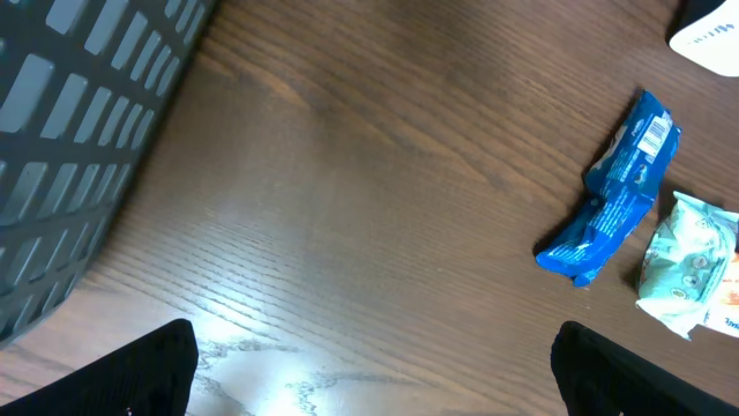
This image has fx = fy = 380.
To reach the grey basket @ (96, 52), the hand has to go left.
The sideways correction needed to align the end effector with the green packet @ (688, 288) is 27.0 centimetres to the right.
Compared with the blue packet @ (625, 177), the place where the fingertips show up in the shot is lower.
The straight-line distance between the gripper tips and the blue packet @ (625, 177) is 29.4 centimetres.
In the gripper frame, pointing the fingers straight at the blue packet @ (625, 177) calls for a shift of 20.4 centimetres to the right and 3.6 centimetres down.
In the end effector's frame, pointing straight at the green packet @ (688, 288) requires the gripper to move down.
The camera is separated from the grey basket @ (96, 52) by 16.5 centimetres.
